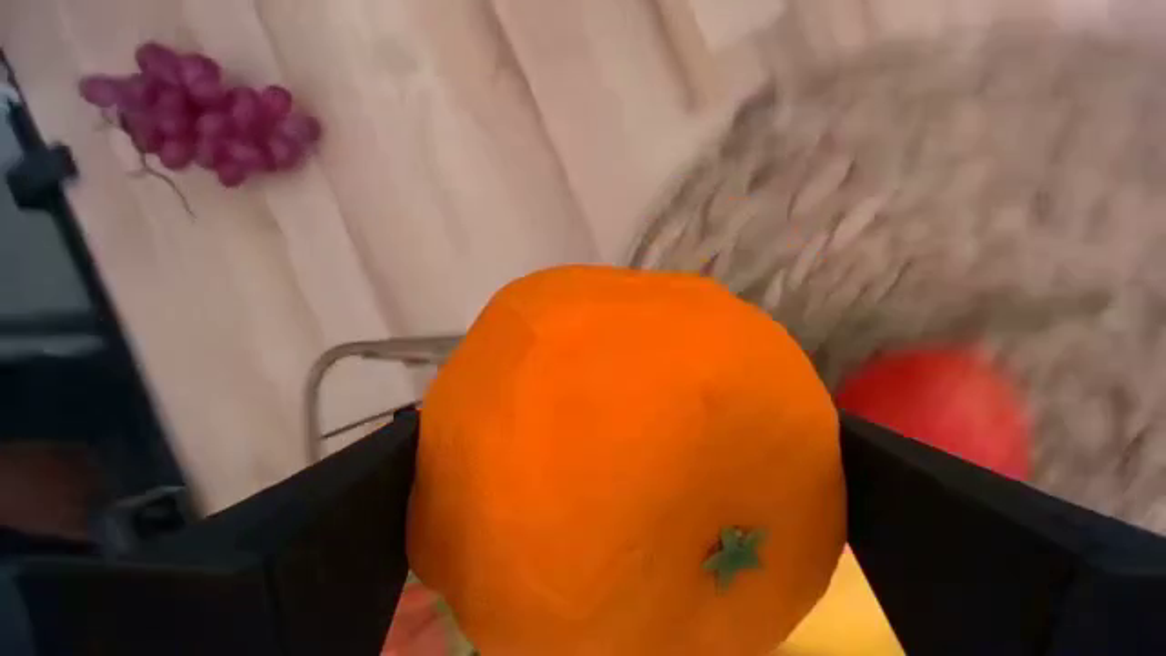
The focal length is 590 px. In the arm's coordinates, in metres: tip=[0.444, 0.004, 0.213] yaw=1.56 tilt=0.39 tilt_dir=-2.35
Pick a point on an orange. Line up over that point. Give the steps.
Orange: pixel (627, 463)
Spot straight below the gripper: (638, 430)
Gap right in the image ≈ 0.006 m
Gap up in the image ≈ 0.005 m, after correcting for the viewing angle (in raw pixels, the point is below the landing spot)
Image right, in the arm's axes = (cos(yaw), sin(yaw)) = (cos(1.56), sin(1.56)) = (0.011, 1.000)
Image up, in the arm's axes = (-sin(yaw), cos(yaw)) = (-1.000, 0.011)
Move = gap right × image right + gap up × image up = 0.006 × (0.011, 1.000) + 0.005 × (-1.000, 0.011) = (-0.005, 0.006) m
Goal = tip + move = (0.444, 0.004) + (-0.005, 0.006) = (0.439, 0.010) m
Length of the move = √((-0.005)² + 0.006²) = 0.008 m
Lined up before moving (within 0.02 m)? 0.008 < 0.02, so yes
